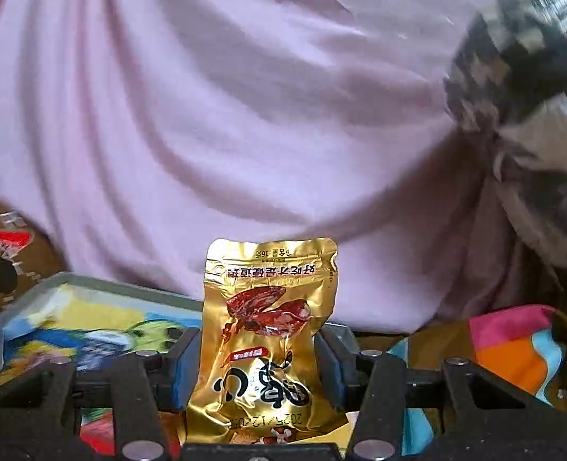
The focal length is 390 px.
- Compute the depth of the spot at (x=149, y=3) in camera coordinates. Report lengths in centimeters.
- Approx. 47.2 centimeters
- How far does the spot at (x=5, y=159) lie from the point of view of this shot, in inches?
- Approx. 17.4 inches
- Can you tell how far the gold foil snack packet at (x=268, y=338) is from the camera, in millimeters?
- Approx. 136 millimeters
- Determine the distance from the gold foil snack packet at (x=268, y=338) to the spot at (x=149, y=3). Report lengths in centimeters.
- Approx. 52.7 centimeters
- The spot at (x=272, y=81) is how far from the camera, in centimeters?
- Approx. 49.0 centimeters
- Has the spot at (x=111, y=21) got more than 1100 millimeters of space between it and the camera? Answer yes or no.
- No
